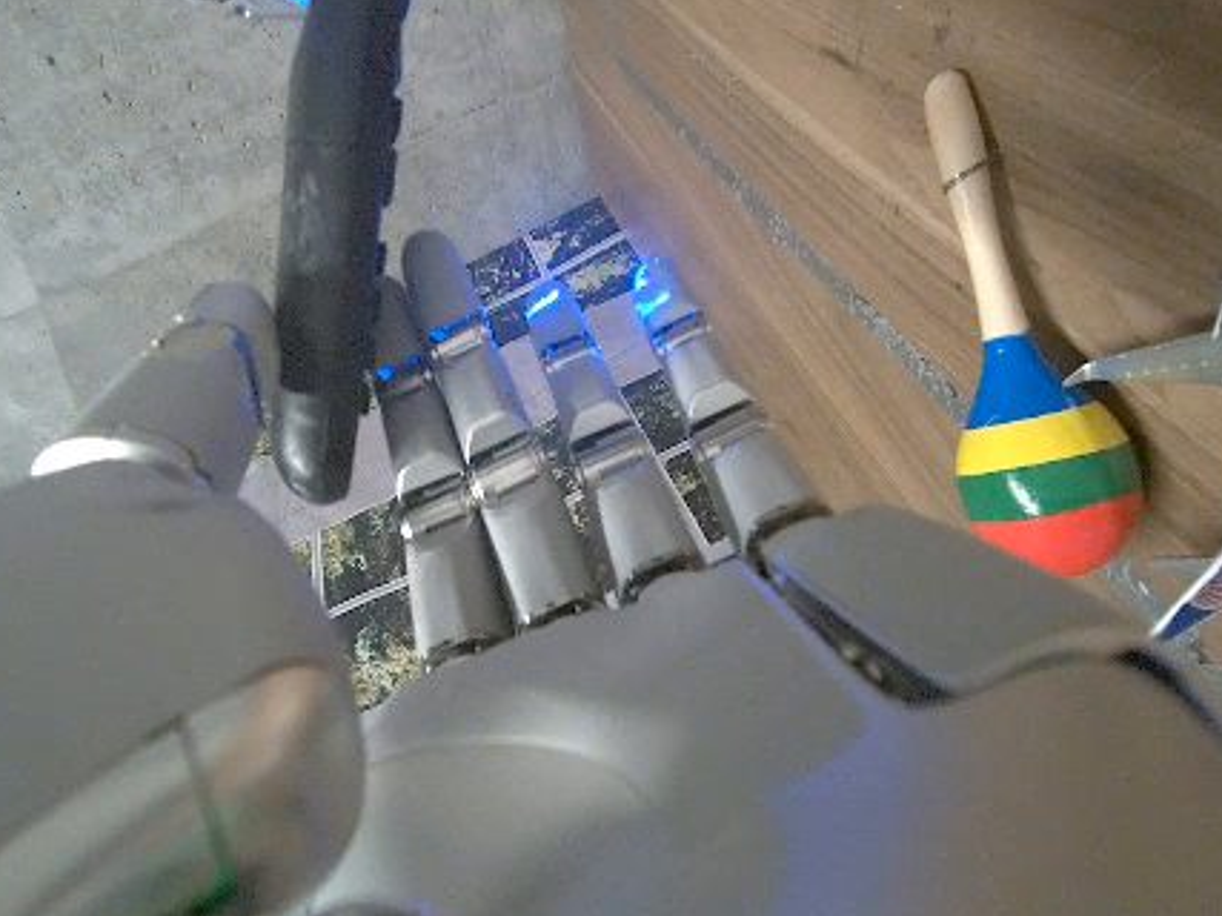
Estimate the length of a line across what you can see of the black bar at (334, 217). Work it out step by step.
Physical size ≈ 1.8 cm
Edge pixels: (280, 212), (377, 221)
Apparent size = √((377 − 280)² + (221 − 212)²) = 97 px
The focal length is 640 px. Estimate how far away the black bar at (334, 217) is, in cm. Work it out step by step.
Depth = focal length × physical size / apparent size = 640 × 1.8 / 97 = 11.9 cm
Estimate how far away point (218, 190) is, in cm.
85.4
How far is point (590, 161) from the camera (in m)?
0.94
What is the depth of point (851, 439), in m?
0.46
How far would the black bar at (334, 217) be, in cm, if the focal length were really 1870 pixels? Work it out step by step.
Depth = focal length × physical size / apparent size = 1870 × 1.8 / 97 = 34.7 cm
